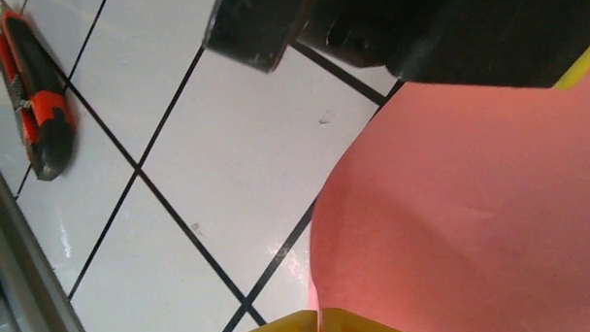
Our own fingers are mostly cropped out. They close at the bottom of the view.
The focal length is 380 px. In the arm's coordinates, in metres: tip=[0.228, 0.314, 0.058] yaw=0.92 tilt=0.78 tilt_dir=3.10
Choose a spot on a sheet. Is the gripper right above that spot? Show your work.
Sheet: pixel (485, 222)
Going straight down, the gripper lands at: (383, 303)
Offset right in the image: about 0.034 m
Offset up in the image: about 0.026 m
Image right, in the arm's axes = (cos(yaw), sin(yaw)) = (cos(0.92), sin(0.92)) = (0.606, 0.796)
Image up, in the arm's axes = (-sin(yaw), cos(yaw)) = (-0.796, 0.606)
Move = offset right * image right + offset up * image up = 0.034 * (0.606, 0.796) + 0.026 * (-0.796, 0.606) = (0.000, 0.043) m
New position = tip + move = (0.228, 0.314) + (0.000, 0.043) = (0.228, 0.357) m
Length of the move = sqrt(0.000^2 + 0.043^2) = 0.043 m
Lined up (within 0.02 m)? 0.043 >= 0.02, so no
